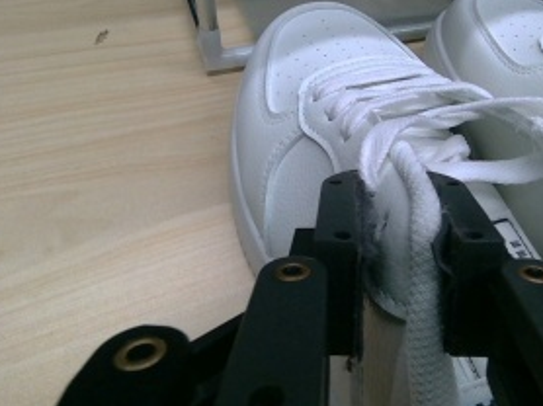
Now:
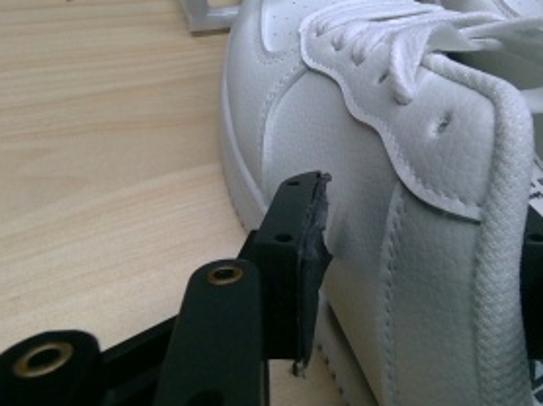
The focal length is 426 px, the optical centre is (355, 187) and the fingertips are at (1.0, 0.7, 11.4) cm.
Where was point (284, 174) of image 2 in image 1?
[282, 232]
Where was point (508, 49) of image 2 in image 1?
[489, 118]
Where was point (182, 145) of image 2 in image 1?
[197, 186]
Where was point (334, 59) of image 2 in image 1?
[327, 130]
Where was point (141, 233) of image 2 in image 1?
[159, 272]
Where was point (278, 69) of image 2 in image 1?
[279, 130]
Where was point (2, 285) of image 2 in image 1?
[40, 322]
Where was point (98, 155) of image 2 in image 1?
[121, 197]
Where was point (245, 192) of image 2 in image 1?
[250, 239]
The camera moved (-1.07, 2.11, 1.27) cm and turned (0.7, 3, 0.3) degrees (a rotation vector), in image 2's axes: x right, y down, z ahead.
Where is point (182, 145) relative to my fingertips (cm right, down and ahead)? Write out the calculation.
Same point in image 1: (197, 186)
Lens distortion: small
Corrected for the turn = (197, 186) rotated by (-0.7, -3, -0.3) degrees = (171, 192)
Shift in y = 192 − 145 = 47 px
Pixels from centre = 192 − 187 = 5 px
Depth = (focal length × move down − pixels from centre × move ahead) ÷ shift = (426 × 2.11 − 5 × 1.27) ÷ 47 = (898.86 − 6.35) ÷ 47 = 892.51 ÷ 47 = 19.0 cm
Right of the camera = (x − centre x) × depth ÷ focal length = (182 − 355) × 19.0 ÷ 426 = -7.7 cm
Down from the camera = (y − centre y) × depth ÷ focal length = (145 − 187) × 19.0 ÷ 426 = -1.9 cm
From the fingertips = (right, down, depth) − fingertips = (-7.7, -1.9, 19.0) − (1.0, 0.7, 11.4) = (-8.7, -2.6, 7.6) cm
Between the fingers? no
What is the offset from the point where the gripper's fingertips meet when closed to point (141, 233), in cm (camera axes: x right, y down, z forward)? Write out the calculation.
Same point in image 1: (159, 272)
Lens distortion: small
Corrected for the turn = (159, 272) rotated by (-0.7, -3, -0.3) degrees = (131, 281)
Shift in y = 281 − 233 = 48 px
Pixels from centre = 281 − 187 = 94 px
Depth = (focal length × move down − pixels from centre × move ahead) ÷ shift = (426 × 2.11 − 94 × 1.27) ÷ 48 = (898.86 − 119.38) ÷ 48 = 779.48 ÷ 48 = 16.2 cm
Right of the camera = (x − centre x) × depth ÷ focal length = (141 − 355) × 16.2 ÷ 426 = -8.1 cm
Down from the camera = (y − centre y) × depth ÷ focal length = (233 − 187) × 16.2 ÷ 426 = 1.7 cm
From the fingertips = (right, down, depth) − fingertips = (-8.1, 1.7, 16.2) − (1.0, 0.7, 11.4) = (-9.1, 1.0, 4.8) cm
Between the fingers? no
